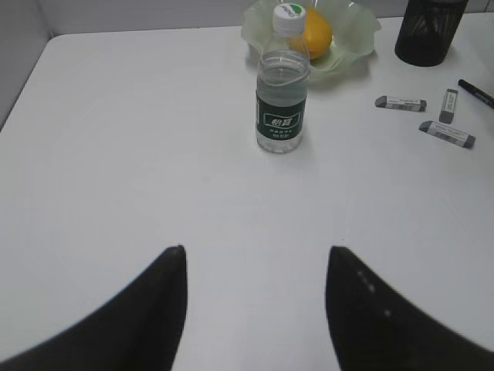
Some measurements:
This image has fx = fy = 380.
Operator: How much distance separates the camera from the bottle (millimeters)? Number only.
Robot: 411
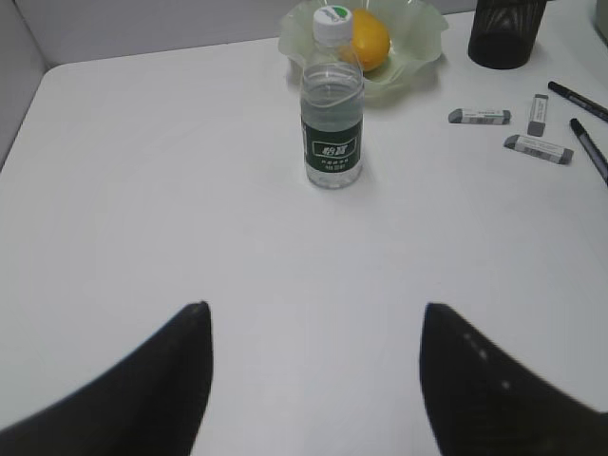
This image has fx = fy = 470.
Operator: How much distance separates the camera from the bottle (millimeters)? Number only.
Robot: 420
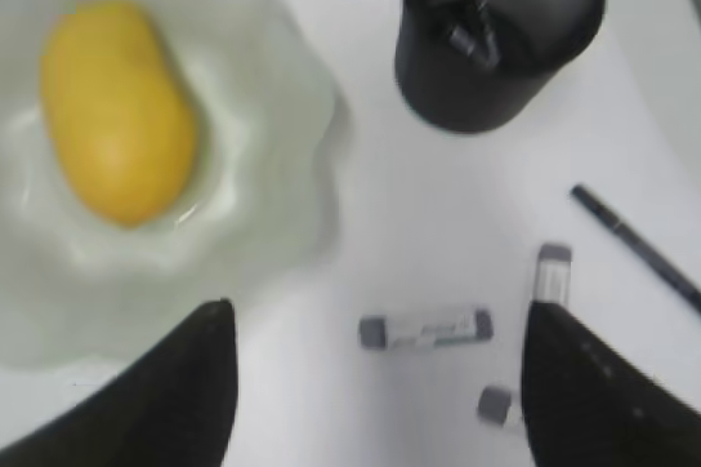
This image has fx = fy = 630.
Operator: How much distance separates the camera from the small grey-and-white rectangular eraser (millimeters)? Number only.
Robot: 318
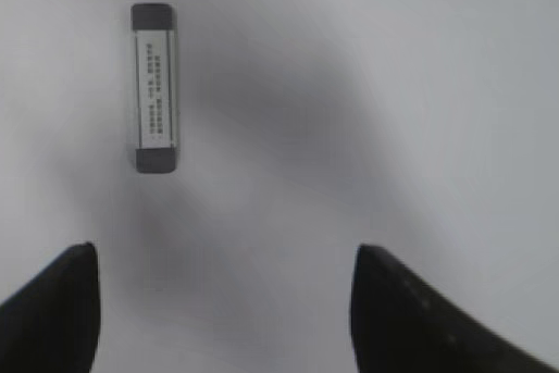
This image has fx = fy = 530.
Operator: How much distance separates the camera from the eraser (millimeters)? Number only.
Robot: 199
